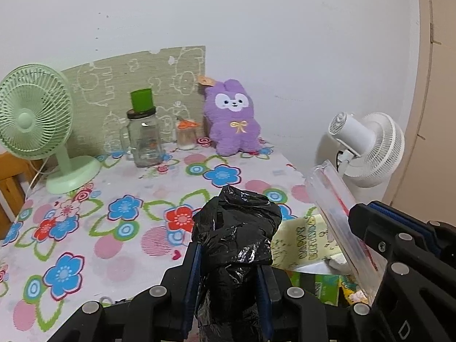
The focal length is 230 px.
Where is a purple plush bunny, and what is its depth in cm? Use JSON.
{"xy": [232, 118], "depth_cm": 54.6}
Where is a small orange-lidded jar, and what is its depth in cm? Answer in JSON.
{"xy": [184, 135], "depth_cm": 57.9}
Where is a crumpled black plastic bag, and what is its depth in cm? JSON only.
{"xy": [234, 257], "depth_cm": 9.6}
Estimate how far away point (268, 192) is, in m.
0.44
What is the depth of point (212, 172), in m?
0.50
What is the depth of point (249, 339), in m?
0.09
